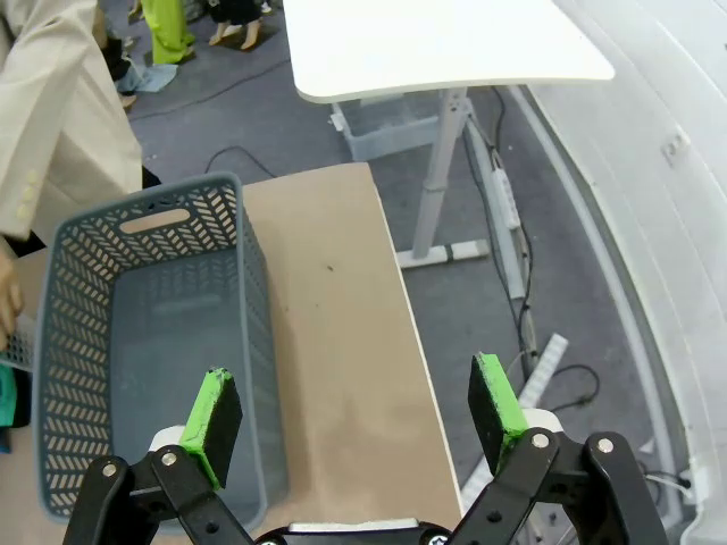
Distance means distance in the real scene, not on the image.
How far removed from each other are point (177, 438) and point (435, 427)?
12.70 inches

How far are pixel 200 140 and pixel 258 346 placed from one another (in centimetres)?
169.1

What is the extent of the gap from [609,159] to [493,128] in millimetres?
567

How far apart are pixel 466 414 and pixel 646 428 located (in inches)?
27.32

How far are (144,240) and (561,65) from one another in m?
0.71

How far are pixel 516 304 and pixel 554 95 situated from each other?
95.1 centimetres

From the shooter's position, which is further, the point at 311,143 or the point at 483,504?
the point at 311,143

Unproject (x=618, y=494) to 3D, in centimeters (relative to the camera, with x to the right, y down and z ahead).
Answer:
(5.4, 4.5, 6.8)

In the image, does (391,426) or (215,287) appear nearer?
(391,426)

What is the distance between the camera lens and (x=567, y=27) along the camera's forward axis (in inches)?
26.14

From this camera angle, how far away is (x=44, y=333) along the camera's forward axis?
0.31 m

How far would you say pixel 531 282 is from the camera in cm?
141.8

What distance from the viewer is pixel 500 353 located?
1.33m

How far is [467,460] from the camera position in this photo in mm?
1202

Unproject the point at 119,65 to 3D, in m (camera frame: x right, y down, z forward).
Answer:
(-1.274, -1.120, 1.689)

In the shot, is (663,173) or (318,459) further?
(663,173)

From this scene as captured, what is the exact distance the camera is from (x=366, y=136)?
1.51 m

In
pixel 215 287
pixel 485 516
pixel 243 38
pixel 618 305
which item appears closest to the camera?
pixel 485 516

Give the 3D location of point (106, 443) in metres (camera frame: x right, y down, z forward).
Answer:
(-0.284, 0.180, 0.369)

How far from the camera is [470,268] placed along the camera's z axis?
1.45m

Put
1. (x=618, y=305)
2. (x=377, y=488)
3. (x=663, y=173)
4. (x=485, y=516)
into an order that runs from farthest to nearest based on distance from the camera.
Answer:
(x=618, y=305)
(x=663, y=173)
(x=377, y=488)
(x=485, y=516)

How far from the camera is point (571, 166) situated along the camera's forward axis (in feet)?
5.17

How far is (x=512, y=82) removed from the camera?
604mm
